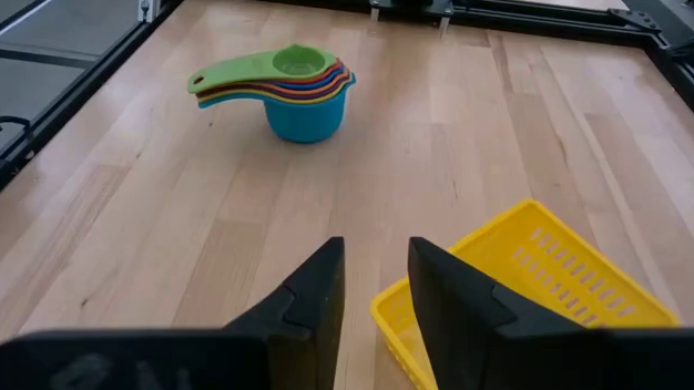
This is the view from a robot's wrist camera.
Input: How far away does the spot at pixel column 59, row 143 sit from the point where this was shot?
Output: 0.335 m.
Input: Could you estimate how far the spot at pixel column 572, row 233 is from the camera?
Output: 0.238 m.
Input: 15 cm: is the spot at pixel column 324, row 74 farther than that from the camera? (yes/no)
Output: Yes.
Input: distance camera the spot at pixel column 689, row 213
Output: 0.332 m.
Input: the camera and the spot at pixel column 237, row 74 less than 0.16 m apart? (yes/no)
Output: No.
